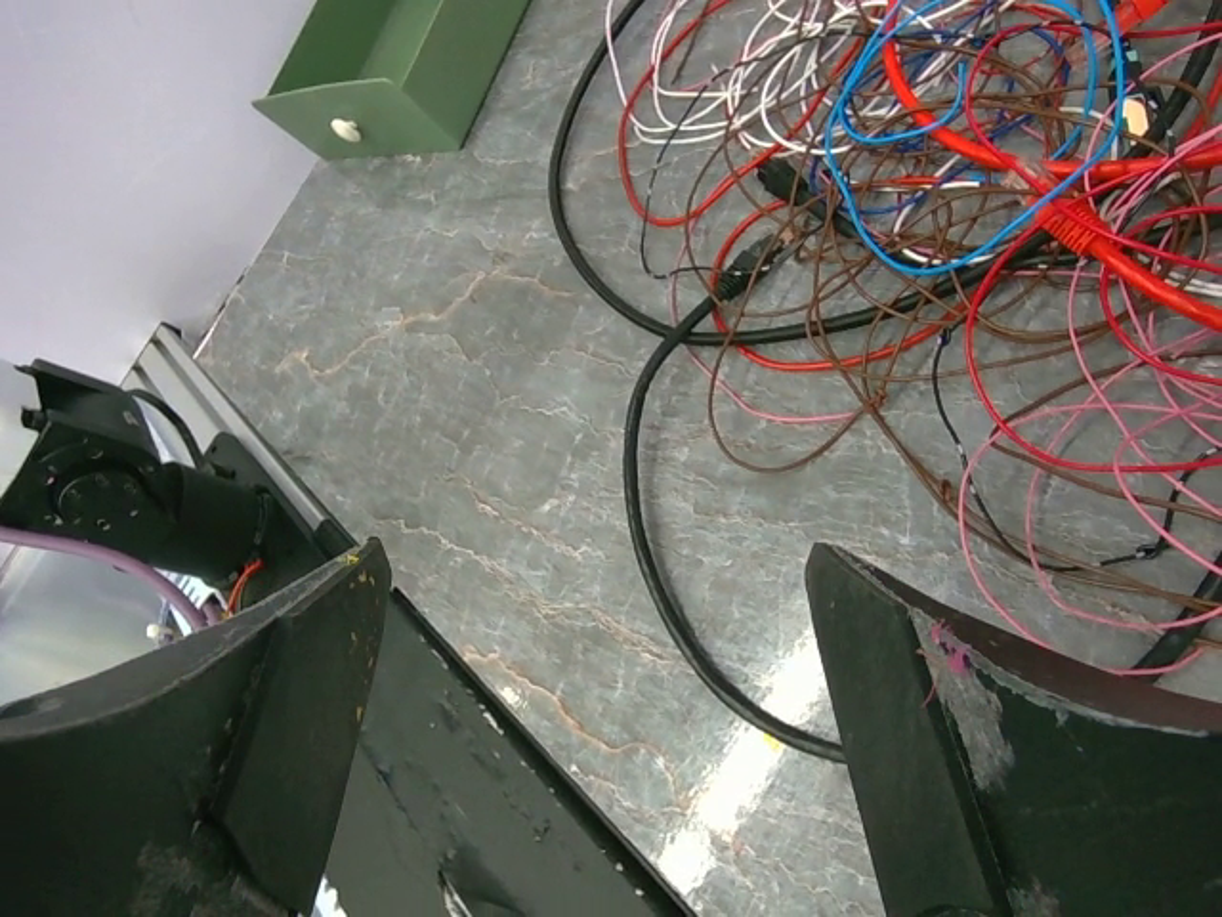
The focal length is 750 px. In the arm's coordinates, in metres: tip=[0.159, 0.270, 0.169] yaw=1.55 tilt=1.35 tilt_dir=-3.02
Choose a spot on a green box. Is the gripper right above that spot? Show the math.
Green box: at (367, 86)
Where the gripper would land: (829, 673)
Offset right in the picture ≈ -0.225 m
Offset up in the picture ≈ 0.375 m
Picture right, in the arm's axes = (cos(yaw), sin(yaw)) = (cos(1.55), sin(1.55)) = (0.021, 1.000)
Picture up, in the arm's axes = (-sin(yaw), cos(yaw)) = (-1.000, 0.021)
Move = offset right · picture right + offset up · picture up = -0.225 · (0.021, 1.000) + 0.375 · (-1.000, 0.021) = (-0.380, -0.217) m
New position = tip + move = (0.159, 0.270) + (-0.380, -0.217) = (-0.221, 0.053) m
Length of the move = √((-0.380)² + (-0.217)²) = 0.438 m
Lined up (within 0.02 m)? 0.438 ≥ 0.02, so no
